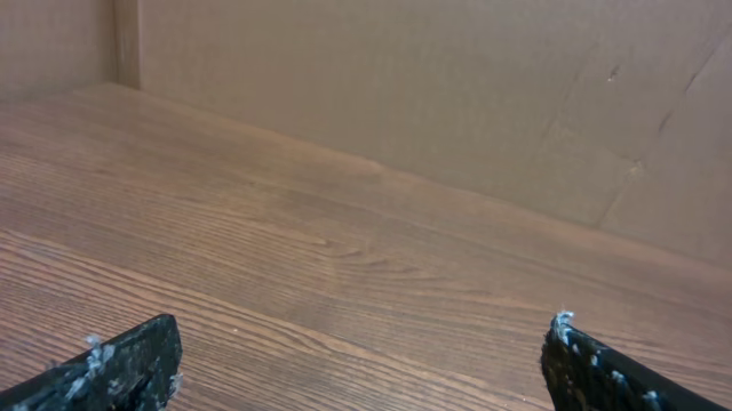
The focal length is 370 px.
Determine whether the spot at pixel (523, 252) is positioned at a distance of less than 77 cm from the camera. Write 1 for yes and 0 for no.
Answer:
1
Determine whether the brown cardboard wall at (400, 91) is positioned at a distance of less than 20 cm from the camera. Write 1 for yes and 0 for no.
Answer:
0
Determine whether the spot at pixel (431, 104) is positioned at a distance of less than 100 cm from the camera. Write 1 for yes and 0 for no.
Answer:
1
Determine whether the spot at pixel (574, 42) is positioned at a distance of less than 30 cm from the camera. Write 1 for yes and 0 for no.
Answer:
0
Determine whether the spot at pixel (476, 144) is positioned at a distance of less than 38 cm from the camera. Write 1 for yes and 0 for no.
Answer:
0
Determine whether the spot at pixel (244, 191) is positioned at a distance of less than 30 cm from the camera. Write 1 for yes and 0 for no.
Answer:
0
